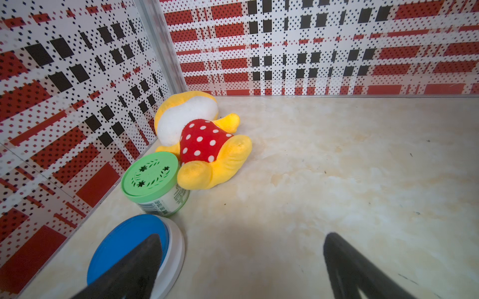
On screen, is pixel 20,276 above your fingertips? No.
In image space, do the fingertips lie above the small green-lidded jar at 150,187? No.
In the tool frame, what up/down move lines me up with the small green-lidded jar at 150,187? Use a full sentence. For the arm to point straight at the small green-lidded jar at 150,187, its up/down shift in gripper coordinates is 0.038 m down.
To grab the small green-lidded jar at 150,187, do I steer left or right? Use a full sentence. The small green-lidded jar at 150,187 is positioned to the gripper's left.
